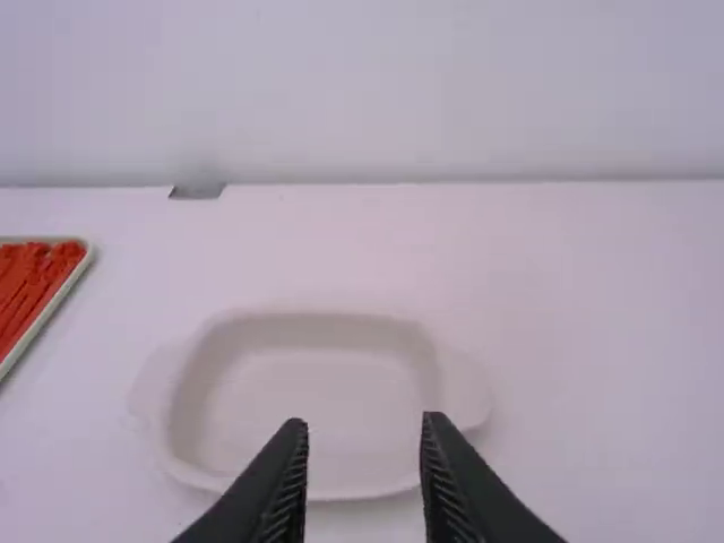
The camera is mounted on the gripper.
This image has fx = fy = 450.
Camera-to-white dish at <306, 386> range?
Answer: The depth is 34.2 cm.
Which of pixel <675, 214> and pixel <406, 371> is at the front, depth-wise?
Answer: Pixel <406, 371>, I think.
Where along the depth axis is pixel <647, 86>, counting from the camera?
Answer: Pixel <647, 86> sits about 48.9 cm away.
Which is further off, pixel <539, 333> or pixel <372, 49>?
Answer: I'd go with pixel <372, 49>.
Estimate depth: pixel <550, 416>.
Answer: That's 32.0 cm.
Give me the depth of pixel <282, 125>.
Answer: About 53.2 cm from the camera.
